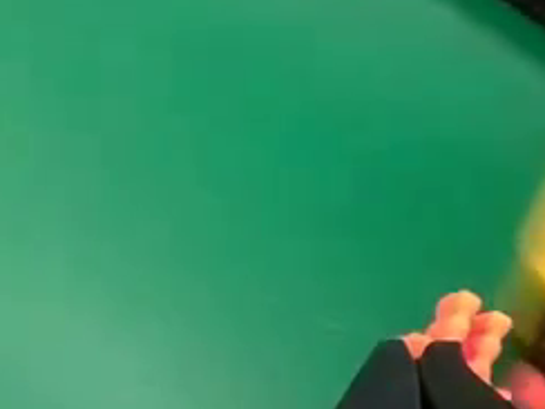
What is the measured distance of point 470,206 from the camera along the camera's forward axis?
0.29 m

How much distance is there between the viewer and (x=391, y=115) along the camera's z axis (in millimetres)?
302

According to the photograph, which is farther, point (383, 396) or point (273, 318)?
point (273, 318)

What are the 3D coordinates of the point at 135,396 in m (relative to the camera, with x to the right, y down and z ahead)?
(-0.042, 0.060, 0.228)

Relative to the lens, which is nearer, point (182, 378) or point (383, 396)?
point (383, 396)

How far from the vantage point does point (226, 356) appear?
0.787ft

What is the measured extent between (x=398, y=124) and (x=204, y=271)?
4.13 inches

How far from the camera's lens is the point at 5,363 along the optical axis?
0.23 m

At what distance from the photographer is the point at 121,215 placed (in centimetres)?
25.8

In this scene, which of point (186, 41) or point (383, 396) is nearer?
point (383, 396)

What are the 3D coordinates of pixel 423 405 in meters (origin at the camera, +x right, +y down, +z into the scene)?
(0.018, 0.023, 0.083)

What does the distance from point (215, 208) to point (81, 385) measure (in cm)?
7.6

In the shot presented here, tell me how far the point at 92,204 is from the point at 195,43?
0.272ft

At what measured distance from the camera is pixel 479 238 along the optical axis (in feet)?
0.92

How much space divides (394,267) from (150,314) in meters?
0.09

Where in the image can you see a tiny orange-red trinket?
[461, 329]

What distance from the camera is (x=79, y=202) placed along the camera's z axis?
25.8 centimetres

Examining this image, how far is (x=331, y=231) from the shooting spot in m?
0.27
